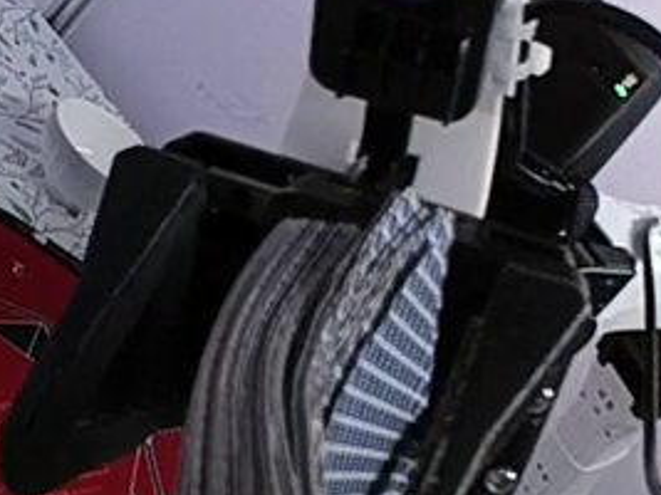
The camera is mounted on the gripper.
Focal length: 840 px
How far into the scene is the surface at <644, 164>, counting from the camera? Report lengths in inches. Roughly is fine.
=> 34 in.
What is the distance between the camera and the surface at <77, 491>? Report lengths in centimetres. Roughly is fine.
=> 51 cm.
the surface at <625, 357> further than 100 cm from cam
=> No.
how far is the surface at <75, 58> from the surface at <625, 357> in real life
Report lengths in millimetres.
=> 732 mm.
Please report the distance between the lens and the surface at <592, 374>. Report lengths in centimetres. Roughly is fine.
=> 57 cm.
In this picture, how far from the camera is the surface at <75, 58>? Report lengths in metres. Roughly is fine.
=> 0.97 m.
